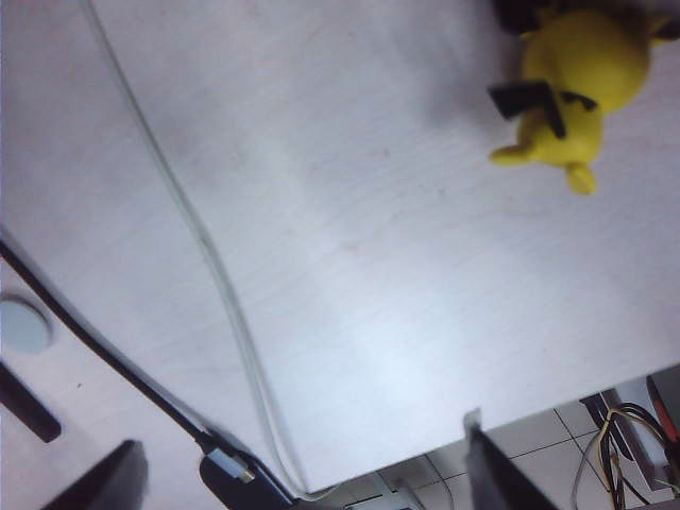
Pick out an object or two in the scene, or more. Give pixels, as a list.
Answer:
- white cable [203, 244]
- black cable [97, 352]

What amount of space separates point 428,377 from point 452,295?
0.146ft

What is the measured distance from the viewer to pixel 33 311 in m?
0.247

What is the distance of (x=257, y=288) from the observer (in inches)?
8.58

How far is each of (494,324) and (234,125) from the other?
0.438 feet

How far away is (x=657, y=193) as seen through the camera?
0.170m

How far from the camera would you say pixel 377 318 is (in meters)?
0.213

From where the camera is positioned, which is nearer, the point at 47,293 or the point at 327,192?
the point at 327,192

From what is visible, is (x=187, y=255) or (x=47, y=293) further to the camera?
(x=47, y=293)

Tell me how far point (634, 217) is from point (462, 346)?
84 mm

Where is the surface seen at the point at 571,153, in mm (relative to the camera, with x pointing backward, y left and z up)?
(-139, -64, 30)

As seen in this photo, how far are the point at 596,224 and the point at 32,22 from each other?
0.745 ft

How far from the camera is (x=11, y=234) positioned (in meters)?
0.231

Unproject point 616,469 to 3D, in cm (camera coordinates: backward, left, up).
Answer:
(-83.3, -46.1, -36.6)

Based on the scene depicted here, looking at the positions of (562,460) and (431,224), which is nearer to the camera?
(431,224)

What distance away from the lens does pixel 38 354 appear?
0.262 m

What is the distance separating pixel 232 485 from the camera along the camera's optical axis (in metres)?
0.273

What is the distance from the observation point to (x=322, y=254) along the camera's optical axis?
205 millimetres
